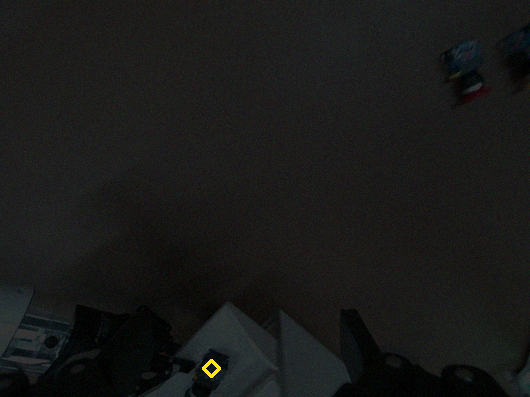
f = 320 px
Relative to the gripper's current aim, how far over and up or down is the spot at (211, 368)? left 64 mm, down 206 mm
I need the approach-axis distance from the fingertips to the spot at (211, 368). roughly 256 mm
